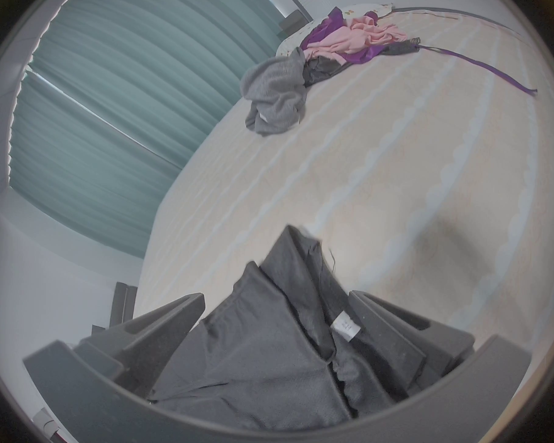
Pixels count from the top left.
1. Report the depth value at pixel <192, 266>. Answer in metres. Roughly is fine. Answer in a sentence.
The distance from the camera to pixel <192, 266> is 0.31 m.
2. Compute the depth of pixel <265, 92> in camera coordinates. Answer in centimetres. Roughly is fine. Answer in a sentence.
Looking through the camera, pixel <265, 92> is about 25 cm away.
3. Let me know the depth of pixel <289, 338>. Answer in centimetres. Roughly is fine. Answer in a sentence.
The z-distance from the camera to pixel <289, 338> is 12 cm.
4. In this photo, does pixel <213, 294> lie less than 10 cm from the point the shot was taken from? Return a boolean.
false
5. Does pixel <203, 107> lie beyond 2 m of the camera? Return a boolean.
false
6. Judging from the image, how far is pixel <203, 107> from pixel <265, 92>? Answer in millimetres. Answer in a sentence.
distance from pixel <203, 107> to pixel <265, 92> is roughly 1283 mm
